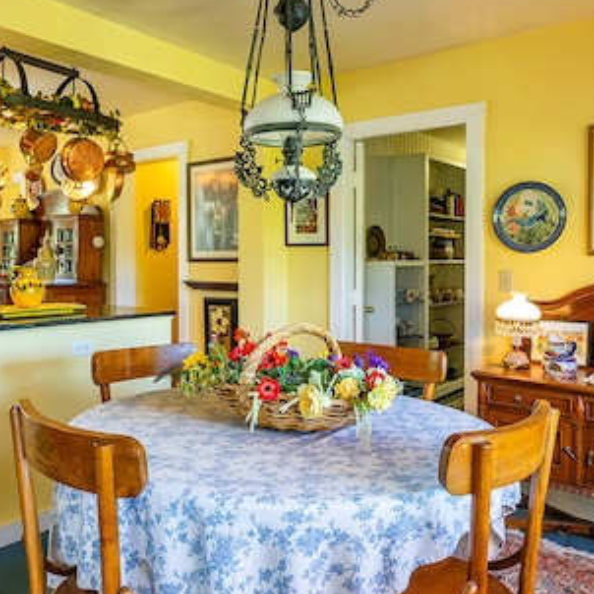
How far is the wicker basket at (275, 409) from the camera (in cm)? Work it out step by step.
Endpoints: (227, 408), (351, 408)
True size ≈ 32.6 cm
Apparent size = 351 − 227 = 124 px
Focal length ≈ 620 px
Depth = focal length × true size / apparent size = 620 × 32.6 / 124 = 163.0 cm
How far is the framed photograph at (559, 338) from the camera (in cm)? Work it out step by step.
Endpoints: (536, 339), (590, 339)
True size ≈ 25.8 cm
Apparent size = 590 − 536 = 54 px
Depth = focal length × true size / apparent size = 620 × 25.8 / 54 = 296.2 cm
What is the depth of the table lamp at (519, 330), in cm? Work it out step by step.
Endpoints: (518, 291), (518, 369)
True size ≈ 37.7 cm
Apparent size = 369 − 291 = 78 px
Depth = focal length × true size / apparent size = 620 × 37.7 / 78 = 299.7 cm
